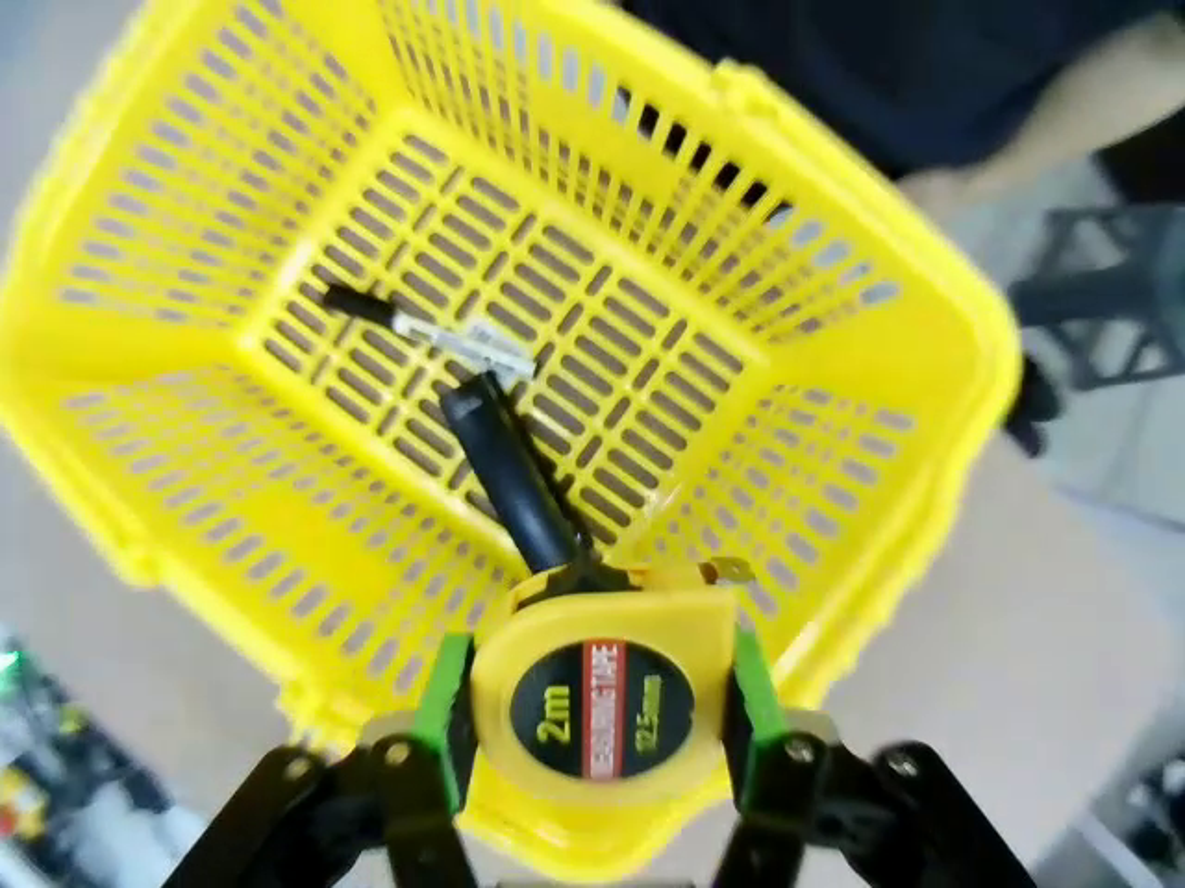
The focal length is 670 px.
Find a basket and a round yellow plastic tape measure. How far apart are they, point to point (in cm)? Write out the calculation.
Basket: pixel (774, 380), depth ~ 36.4 cm
Round yellow plastic tape measure: pixel (598, 685), depth ~ 12.3 cm
Difference across the image ~ 13.3 cm
Depth difference = 36.4 - 12.3 = 24.1 cm
Straight-line distance = sqrt(difference across the image**2 + depth difference**2) = sqrt(13.3**2 + 24.1**2) = 27.5 cm
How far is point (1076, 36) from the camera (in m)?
0.274
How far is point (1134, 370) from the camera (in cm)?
110.9
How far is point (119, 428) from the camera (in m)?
0.246
